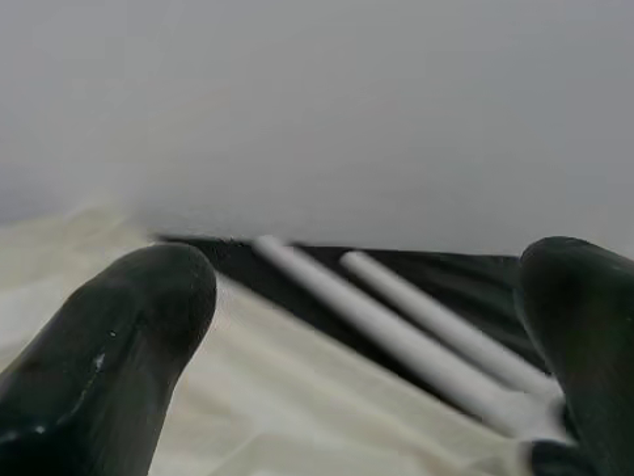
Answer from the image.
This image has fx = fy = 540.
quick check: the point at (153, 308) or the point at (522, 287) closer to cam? The point at (153, 308)
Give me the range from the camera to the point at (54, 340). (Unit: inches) 2.5 inches
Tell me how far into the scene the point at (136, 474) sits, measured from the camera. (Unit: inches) 2.9 inches
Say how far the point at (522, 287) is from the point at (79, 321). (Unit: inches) 3.0 inches
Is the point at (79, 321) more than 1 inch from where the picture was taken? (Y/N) Y
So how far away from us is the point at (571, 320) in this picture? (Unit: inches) 3.3 inches
